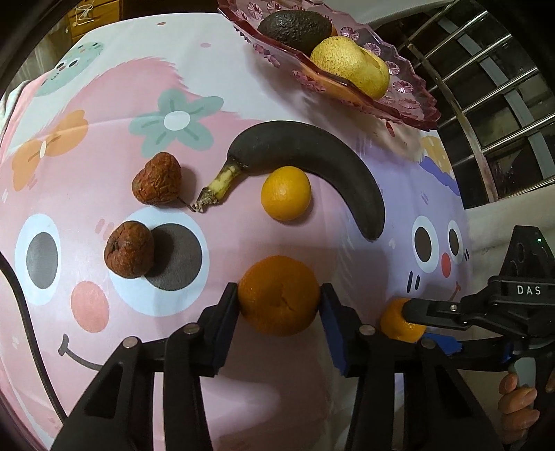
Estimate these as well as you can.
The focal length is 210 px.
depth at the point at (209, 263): 12.8 cm
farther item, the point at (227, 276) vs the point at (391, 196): the point at (391, 196)
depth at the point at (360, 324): 8.2 cm
